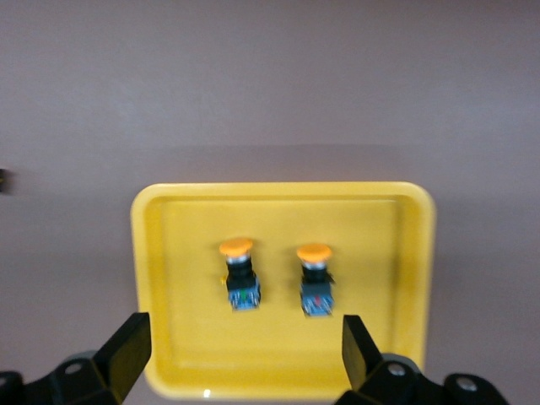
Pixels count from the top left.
Q: Say the depth of the tray at (186,355). Answer in centimetres. Reply in plain English.
A: 41.5cm.
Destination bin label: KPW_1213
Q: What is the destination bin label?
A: The destination bin label is KPW_1213.
Q: Camera-to-spot at pixel (316,171) range (centimetres)? Reply in plain English.
A: It's about 37.2cm away.
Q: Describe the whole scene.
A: A yellow tray with rounded corners sits on a plain greyish surface. Inside it are two small parts with round orange tops, dark middles and bluish bases. Black gripper fingers reach in from the bottom corners of the view.
Q: Give me the depth of the spot at pixel (266,283). Answer in centimetres. Reply in plain English.
A: It's 39.7cm away.
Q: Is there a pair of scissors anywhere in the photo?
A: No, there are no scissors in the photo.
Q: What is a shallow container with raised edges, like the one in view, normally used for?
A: It is normally used for holding or carrying small items together.
